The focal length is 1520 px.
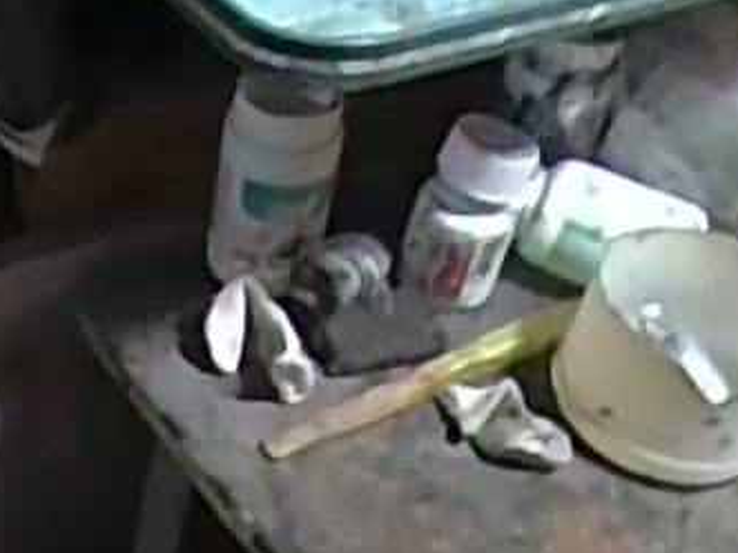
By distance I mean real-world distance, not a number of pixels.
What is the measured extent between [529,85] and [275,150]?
143mm

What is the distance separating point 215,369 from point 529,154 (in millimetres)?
159

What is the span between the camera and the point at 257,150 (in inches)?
24.06

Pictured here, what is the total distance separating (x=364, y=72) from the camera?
0.487 metres

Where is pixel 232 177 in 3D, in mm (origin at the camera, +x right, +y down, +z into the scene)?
(-55, -40, 617)

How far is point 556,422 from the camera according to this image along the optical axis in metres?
0.625

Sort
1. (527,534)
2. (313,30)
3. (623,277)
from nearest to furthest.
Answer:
(313,30) → (527,534) → (623,277)

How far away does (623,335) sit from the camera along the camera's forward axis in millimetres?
645

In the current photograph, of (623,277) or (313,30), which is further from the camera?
(623,277)

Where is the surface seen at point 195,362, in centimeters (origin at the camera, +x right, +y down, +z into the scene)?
(-7.2, 3.6, 62.5)

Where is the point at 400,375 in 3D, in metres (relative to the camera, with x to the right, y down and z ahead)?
(0.012, 0.041, 0.637)

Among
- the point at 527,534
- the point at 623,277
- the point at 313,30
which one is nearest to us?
the point at 313,30

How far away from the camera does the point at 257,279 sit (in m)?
0.647

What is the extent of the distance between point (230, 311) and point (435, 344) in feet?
0.321

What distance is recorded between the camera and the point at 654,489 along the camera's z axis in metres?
0.633

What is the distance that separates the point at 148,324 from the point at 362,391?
0.308ft

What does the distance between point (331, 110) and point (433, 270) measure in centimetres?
9.1

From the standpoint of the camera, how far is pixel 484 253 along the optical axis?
2.184 ft

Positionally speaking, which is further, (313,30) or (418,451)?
(418,451)

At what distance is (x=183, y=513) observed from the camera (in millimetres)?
690

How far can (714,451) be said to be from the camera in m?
0.618

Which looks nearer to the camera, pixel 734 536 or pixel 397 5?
pixel 397 5

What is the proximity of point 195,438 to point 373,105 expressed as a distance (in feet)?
0.600
